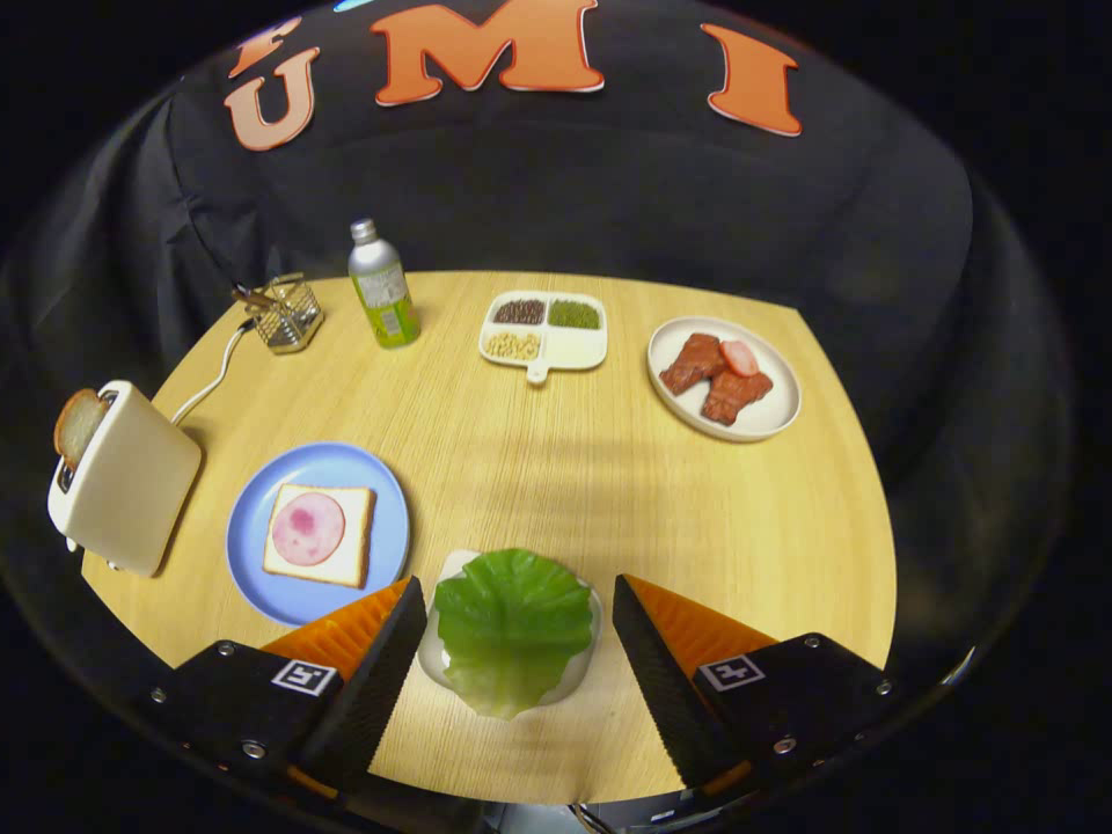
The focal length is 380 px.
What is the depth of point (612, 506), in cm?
33.2
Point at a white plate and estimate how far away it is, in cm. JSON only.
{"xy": [753, 423], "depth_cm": 36.9}
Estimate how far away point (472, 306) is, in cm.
54.3
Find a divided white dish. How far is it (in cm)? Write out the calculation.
Location: (544, 330)
Endpoints: (480, 337), (607, 337)
Size in pixels = 607 - 480 = 127 px
True size ~ 16.3 cm
Distance = focal length * true size / size in pixels = 380 * 16.3 / 127 = 48.8 cm
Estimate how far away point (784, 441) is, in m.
0.35
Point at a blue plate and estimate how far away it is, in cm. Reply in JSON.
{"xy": [322, 463], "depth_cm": 35.6}
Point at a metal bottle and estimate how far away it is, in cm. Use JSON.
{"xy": [381, 285], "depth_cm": 39.7}
